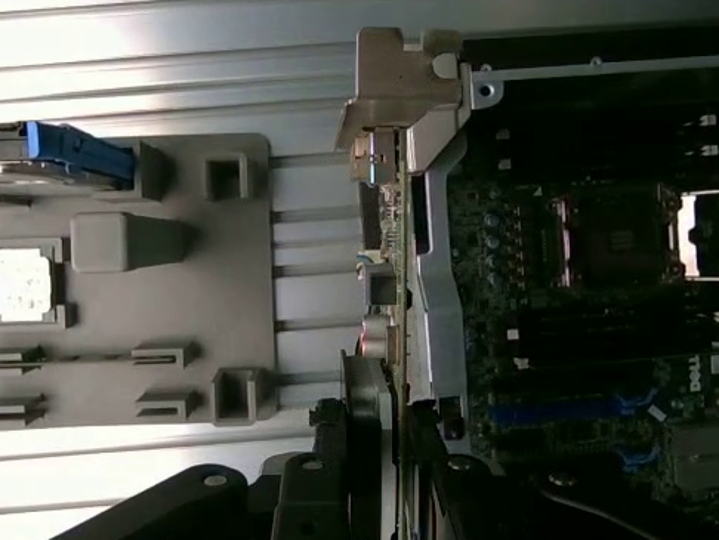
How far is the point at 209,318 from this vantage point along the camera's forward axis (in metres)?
0.42

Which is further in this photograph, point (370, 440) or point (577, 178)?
point (577, 178)

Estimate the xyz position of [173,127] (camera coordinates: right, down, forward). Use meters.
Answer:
(-0.135, -0.104, 0.417)

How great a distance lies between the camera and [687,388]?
426 millimetres

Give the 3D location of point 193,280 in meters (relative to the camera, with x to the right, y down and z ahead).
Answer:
(-0.120, 0.007, 0.418)

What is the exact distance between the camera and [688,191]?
1.354 feet

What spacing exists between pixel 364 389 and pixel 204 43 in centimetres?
34.5

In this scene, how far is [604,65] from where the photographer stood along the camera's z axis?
0.26 m

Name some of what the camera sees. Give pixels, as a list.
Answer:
- gpu (377,255)

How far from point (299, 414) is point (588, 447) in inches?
8.23

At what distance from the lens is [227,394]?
0.41m

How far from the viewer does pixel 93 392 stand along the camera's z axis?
0.42m

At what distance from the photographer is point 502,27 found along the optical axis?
421mm

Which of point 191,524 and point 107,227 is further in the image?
point 107,227

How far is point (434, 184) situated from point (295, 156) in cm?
17.5

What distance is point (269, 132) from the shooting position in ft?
1.38

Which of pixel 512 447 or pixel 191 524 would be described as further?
pixel 512 447

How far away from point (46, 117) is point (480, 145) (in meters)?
0.31
